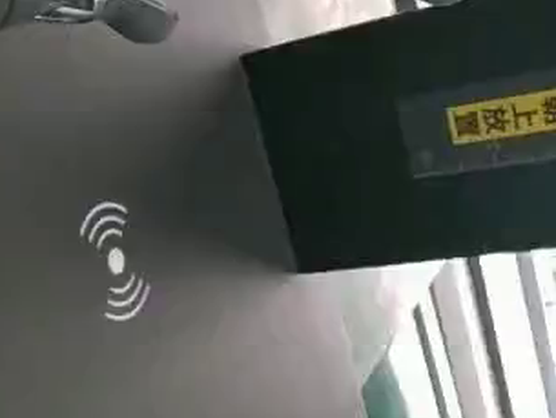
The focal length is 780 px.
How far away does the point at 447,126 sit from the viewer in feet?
1.443

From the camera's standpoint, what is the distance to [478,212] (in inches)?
17.54

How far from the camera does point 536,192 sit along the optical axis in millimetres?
425

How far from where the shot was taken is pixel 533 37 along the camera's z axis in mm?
405

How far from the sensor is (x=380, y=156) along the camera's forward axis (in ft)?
1.530

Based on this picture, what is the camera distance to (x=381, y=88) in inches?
17.86

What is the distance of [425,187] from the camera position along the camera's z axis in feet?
1.499

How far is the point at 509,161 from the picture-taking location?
428 millimetres

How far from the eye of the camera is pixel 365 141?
0.469m
